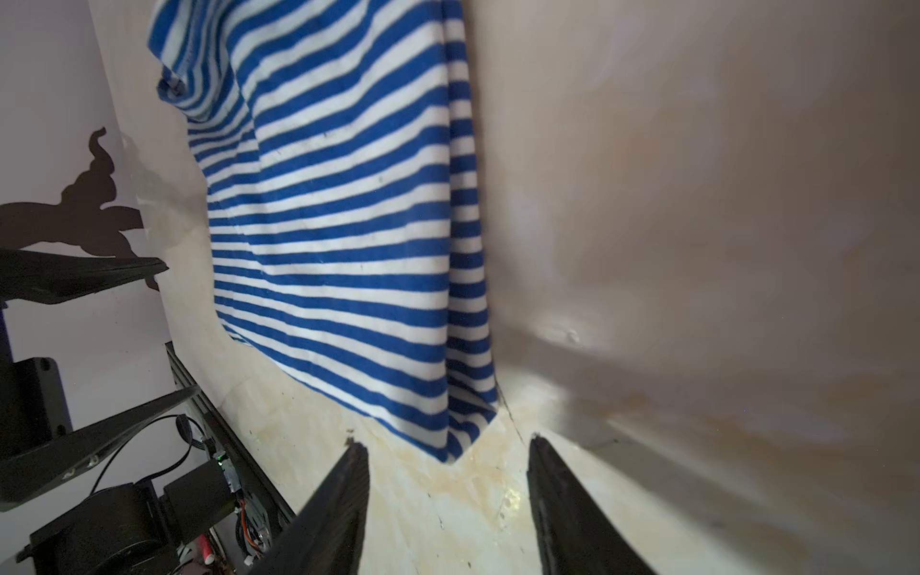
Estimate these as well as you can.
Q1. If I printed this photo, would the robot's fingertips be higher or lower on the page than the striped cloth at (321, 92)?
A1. The robot's fingertips are lower in the photo.

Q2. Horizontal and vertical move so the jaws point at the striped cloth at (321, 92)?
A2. Along its own axes, the gripper should go toward the striped cloth at (321, 92) by 4.2cm to the left and 9.0cm up.

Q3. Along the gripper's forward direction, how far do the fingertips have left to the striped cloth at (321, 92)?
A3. Ignoring sideways offset, the striped cloth at (321, 92) is ahead of the fingertips along the tool axis by 6.4cm.

